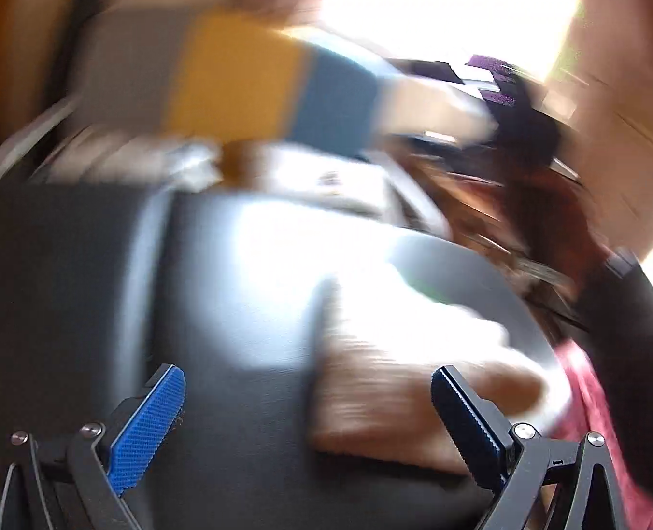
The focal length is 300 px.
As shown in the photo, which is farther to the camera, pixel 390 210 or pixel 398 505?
pixel 390 210

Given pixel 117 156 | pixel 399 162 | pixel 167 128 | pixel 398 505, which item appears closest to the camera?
pixel 398 505

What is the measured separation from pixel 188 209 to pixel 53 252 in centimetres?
22.3

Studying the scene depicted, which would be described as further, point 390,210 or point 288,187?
point 390,210

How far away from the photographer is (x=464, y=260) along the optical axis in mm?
784

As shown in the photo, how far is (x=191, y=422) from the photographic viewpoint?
0.684 feet

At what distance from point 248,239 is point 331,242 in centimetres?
15.4

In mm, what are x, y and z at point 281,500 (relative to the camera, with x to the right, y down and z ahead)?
(-34, 194, 186)

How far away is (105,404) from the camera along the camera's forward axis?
0.182 meters

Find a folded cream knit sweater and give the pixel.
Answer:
(409, 374)

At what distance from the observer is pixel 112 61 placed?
0.581 m

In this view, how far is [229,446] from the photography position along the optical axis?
0.677 ft

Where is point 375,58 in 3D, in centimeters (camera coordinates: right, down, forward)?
(24.8, -98.3, 114.8)

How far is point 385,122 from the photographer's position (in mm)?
1383

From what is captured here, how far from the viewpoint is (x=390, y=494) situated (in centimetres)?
22.4

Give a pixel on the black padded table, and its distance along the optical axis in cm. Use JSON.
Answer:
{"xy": [65, 301], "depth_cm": 22.9}

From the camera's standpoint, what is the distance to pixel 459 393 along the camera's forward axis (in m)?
0.091

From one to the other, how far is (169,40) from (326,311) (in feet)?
3.086

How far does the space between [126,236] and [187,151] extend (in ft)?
1.633
